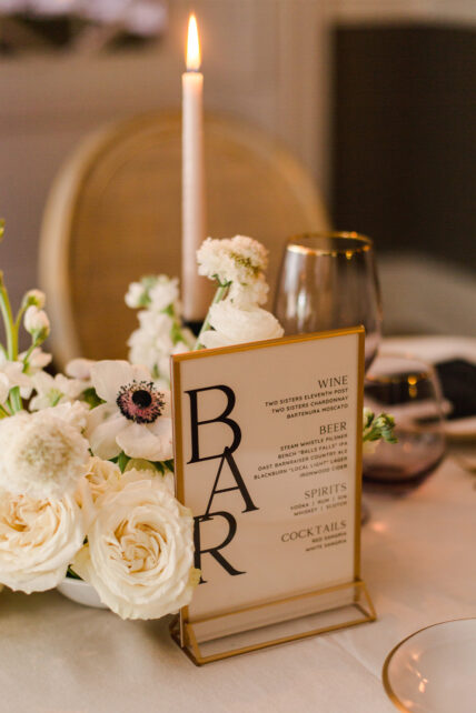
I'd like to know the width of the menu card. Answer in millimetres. 115
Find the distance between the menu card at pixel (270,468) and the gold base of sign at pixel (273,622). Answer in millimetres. 106
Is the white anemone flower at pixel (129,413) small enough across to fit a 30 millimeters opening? No.
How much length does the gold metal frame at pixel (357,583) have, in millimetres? 192
